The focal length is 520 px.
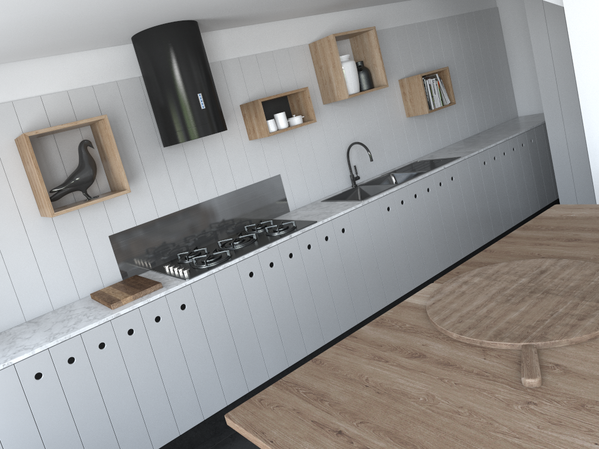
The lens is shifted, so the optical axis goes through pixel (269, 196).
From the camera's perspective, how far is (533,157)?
4.79 metres

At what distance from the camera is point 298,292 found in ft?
10.6

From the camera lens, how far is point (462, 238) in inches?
165

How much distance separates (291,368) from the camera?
10.5 ft

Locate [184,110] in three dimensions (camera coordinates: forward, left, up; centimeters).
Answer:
(302, 50, 50)

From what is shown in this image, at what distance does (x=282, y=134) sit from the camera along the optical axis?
3892 mm

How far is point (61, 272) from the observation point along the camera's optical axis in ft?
9.83

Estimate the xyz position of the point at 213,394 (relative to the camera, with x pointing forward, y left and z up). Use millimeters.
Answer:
(2900, 310, -1112)

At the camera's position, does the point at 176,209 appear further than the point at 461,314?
Yes

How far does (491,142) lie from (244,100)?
228 cm

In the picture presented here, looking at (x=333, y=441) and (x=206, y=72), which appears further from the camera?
(x=206, y=72)

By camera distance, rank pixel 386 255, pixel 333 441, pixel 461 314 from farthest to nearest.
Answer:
pixel 386 255 > pixel 461 314 > pixel 333 441

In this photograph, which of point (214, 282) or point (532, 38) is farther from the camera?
point (532, 38)

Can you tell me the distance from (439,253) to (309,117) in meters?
1.47

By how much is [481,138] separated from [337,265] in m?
2.35

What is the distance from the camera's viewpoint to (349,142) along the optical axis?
4.27 meters

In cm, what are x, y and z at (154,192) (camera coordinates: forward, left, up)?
(332, 74, 3)

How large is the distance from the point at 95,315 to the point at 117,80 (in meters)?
1.45

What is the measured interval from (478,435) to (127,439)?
205 centimetres

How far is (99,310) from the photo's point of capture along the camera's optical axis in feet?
8.97

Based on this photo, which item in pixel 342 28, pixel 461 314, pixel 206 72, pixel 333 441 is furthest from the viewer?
pixel 342 28

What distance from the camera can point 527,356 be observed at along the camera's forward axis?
50.5 inches

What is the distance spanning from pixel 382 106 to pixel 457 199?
1019mm
